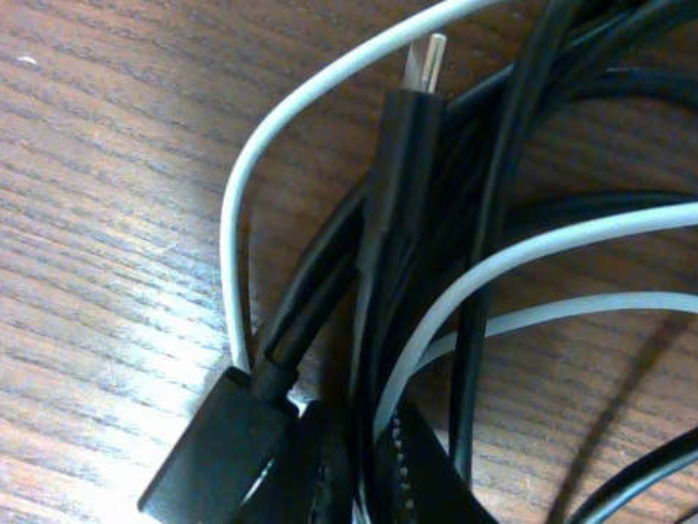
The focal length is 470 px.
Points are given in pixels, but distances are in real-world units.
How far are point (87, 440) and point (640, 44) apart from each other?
12.9 cm

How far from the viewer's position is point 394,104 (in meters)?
0.070

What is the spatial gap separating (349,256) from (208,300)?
0.097 ft

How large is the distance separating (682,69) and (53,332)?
12.5 cm

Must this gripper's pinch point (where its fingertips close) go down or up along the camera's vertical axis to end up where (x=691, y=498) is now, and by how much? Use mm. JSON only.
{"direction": "down", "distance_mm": 17}

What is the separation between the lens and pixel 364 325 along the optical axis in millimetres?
83

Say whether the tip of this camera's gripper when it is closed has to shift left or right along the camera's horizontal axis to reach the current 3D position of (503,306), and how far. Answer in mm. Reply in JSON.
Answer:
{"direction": "right", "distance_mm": 27}

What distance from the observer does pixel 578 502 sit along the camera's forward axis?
101 millimetres

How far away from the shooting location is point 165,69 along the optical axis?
3.16 inches

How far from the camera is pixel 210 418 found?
84mm

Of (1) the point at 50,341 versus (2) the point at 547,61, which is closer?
(2) the point at 547,61

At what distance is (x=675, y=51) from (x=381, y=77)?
0.049m

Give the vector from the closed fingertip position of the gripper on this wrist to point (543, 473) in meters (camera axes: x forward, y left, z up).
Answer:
(0.004, -0.039, -0.011)

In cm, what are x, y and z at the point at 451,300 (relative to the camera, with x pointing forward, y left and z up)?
(8.2, -1.8, -0.7)

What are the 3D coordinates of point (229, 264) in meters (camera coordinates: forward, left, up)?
(0.088, 0.022, 0.000)

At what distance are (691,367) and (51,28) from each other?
0.132m

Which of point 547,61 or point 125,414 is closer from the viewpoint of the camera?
point 547,61

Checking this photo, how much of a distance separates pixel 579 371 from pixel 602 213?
32mm

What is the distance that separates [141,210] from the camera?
0.088 metres

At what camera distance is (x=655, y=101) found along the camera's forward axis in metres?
0.077

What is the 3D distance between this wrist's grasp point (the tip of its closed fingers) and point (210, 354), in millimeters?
34

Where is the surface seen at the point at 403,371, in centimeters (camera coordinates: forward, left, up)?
(8.5, -1.0, -2.0)

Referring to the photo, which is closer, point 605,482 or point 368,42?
point 368,42

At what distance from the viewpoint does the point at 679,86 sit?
0.245ft

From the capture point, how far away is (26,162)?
0.086 meters
